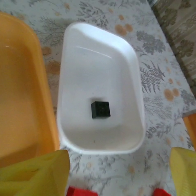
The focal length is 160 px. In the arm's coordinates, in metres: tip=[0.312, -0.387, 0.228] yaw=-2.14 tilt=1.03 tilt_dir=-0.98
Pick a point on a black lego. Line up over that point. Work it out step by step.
Black lego: pixel (101, 109)
Going straight down, the gripper lands at: (48, 169)
Gap right in the picture ≈ 0.076 m
Gap up in the picture ≈ 0.108 m
Picture right, in the arm's axes = (cos(yaw), sin(yaw)) = (cos(-2.14), sin(-2.14)) = (-0.539, -0.842)
Picture up, in the arm's axes = (-sin(yaw), cos(yaw)) = (0.842, -0.539)
Move = gap right × picture right + gap up × picture up = 0.076 × (-0.539, -0.842) + 0.108 × (0.842, -0.539) = (0.050, -0.122) m
Target = tip + move = (0.312, -0.387) + (0.050, -0.122) = (0.362, -0.509) m
Length of the move = √(0.050² + (-0.122)²) = 0.132 m
Already lined up (within 0.02 m)? 0.132 ≥ 0.02, so no
